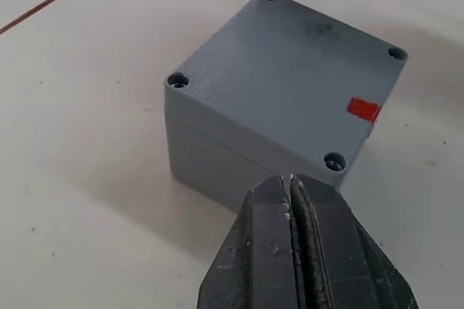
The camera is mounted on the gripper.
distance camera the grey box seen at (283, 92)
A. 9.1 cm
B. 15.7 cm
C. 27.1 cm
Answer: B.
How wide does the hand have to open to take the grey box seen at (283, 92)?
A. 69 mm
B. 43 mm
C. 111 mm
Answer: A.
